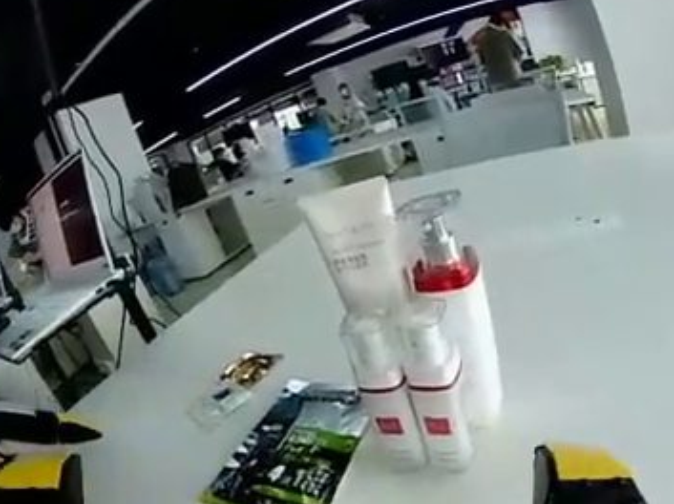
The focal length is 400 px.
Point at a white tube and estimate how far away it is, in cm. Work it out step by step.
Location: (350, 218)
Endpoints: (326, 260), (396, 240)
Size in pixels = sqrt((396 - 326)^2 + (260 - 240)^2) = 73 px
Real size: about 4.7 cm
Distance from the camera = focal length * real size / size in pixels = 400 * 4.7 / 73 = 25.8 cm
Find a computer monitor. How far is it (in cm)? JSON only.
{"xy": [65, 210], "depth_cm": 68.9}
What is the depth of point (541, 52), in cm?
387.6
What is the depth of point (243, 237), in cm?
395.4
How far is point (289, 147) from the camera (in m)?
2.996
